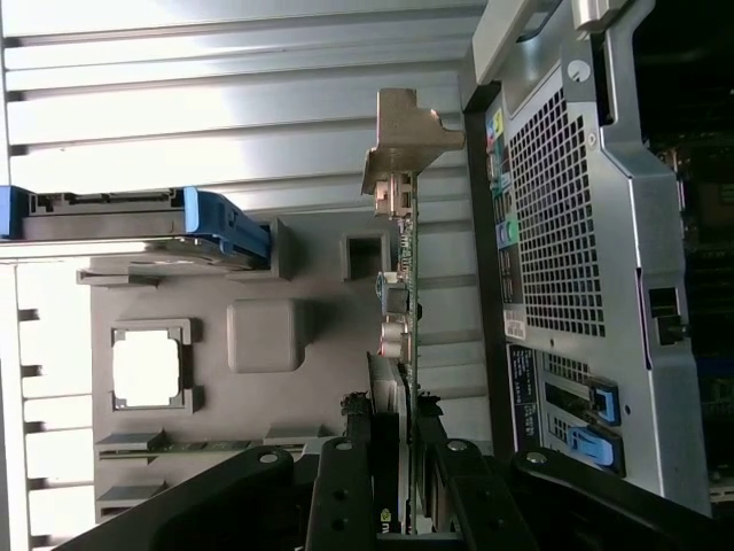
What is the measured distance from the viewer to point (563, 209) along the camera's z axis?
215 millimetres

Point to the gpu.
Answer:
(404, 293)

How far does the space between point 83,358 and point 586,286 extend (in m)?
0.331

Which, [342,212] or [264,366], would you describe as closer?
[264,366]

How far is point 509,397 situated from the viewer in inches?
12.10

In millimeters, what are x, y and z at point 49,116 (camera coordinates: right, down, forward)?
(-234, -122, 331)

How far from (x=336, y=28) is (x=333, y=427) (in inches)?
11.35

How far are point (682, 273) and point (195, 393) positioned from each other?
0.953ft

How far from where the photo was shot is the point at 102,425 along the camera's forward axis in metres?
0.313

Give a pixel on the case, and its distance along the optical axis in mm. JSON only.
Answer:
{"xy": [562, 230], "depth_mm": 214}

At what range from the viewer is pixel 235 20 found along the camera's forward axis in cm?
33.0

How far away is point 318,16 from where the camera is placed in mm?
330

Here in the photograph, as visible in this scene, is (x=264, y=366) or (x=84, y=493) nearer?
(x=264, y=366)

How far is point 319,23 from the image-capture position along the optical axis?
33.0 centimetres

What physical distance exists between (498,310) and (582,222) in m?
0.122

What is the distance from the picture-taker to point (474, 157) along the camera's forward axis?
1.019 feet

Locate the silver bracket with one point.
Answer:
(401,139)

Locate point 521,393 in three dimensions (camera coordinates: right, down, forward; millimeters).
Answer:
(106, 76, 307)

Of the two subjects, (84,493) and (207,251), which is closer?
(207,251)

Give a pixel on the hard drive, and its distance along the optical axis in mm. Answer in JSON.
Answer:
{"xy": [150, 225], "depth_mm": 169}

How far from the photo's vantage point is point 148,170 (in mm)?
329
